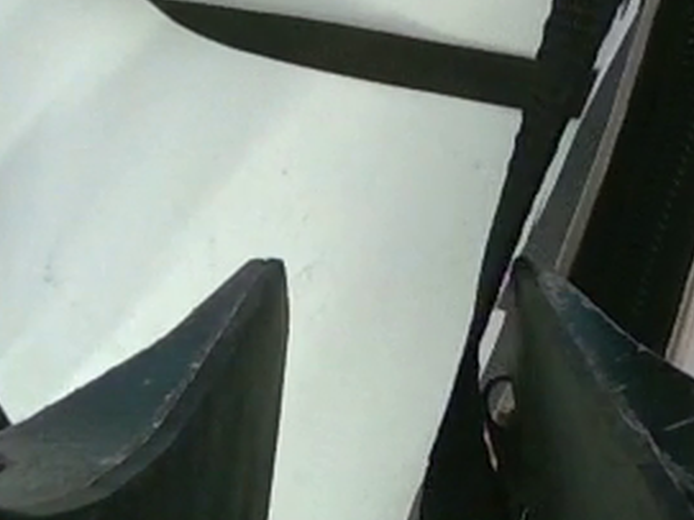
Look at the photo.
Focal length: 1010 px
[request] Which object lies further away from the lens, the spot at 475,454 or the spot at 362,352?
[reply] the spot at 362,352
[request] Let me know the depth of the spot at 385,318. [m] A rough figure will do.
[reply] 0.35 m
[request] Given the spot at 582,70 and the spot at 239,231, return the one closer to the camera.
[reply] the spot at 582,70
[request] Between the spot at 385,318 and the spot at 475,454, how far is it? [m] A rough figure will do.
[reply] 0.19 m
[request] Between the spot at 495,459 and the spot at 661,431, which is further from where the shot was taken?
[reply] the spot at 495,459
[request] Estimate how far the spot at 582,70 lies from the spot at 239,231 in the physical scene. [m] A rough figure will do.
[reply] 0.24 m
